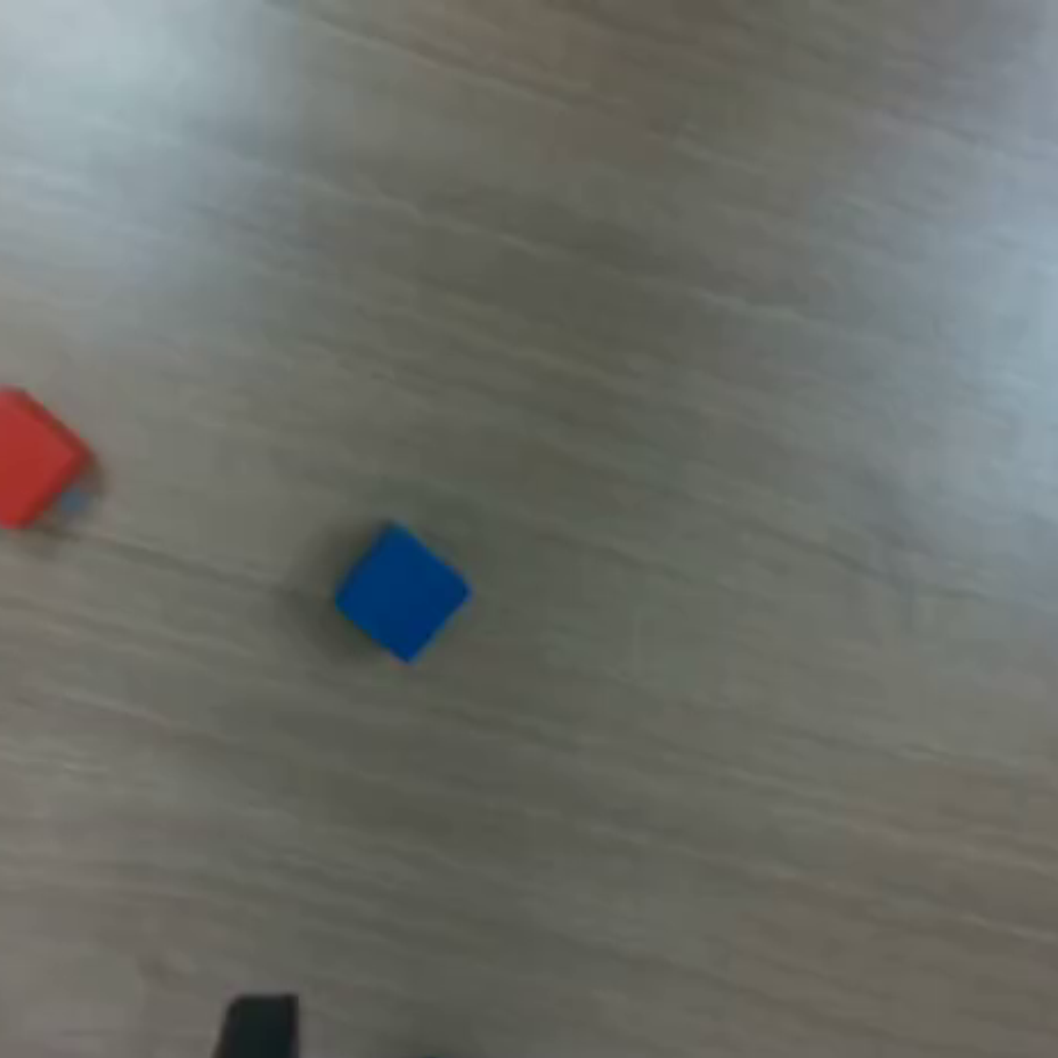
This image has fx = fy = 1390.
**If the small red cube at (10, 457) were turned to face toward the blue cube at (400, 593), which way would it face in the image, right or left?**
Right

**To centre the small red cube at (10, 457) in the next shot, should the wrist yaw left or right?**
Left

